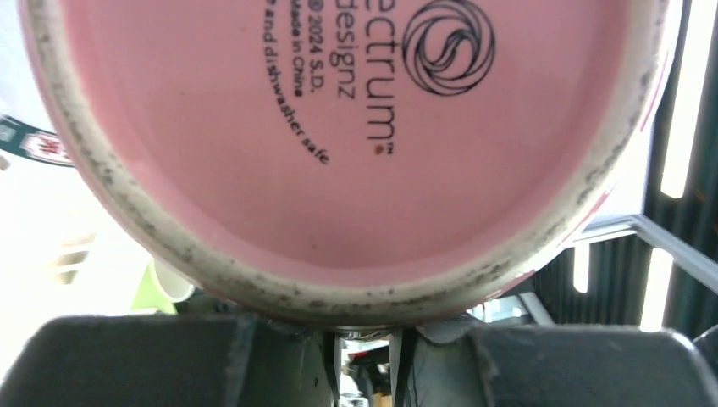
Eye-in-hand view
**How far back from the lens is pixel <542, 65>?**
Pixel <542, 65> appears at a camera distance of 7.1 cm.

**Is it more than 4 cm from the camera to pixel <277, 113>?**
yes

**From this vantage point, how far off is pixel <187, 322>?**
The distance from the camera to pixel <187, 322> comes out to 3.3 cm.

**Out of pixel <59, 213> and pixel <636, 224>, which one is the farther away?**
Looking at pixel <59, 213> and pixel <636, 224>, the one further back is pixel <636, 224>.

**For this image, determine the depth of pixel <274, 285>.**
Pixel <274, 285> has a depth from the camera of 6.9 cm.

